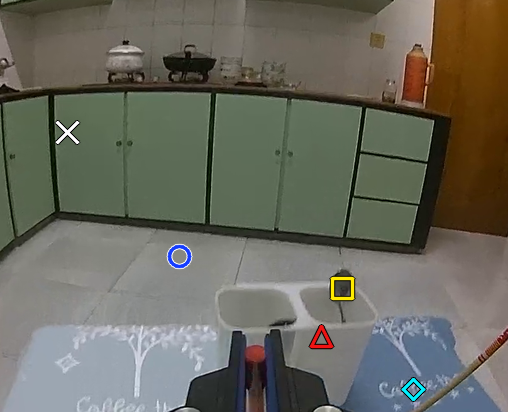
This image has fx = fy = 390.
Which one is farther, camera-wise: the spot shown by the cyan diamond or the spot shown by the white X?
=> spot shown by the white X
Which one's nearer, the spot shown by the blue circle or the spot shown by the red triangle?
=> spot shown by the red triangle
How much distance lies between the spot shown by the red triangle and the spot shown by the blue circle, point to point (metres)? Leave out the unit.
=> 1.52
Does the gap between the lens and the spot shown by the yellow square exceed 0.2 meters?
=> yes
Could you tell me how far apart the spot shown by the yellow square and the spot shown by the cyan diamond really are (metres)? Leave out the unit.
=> 0.17
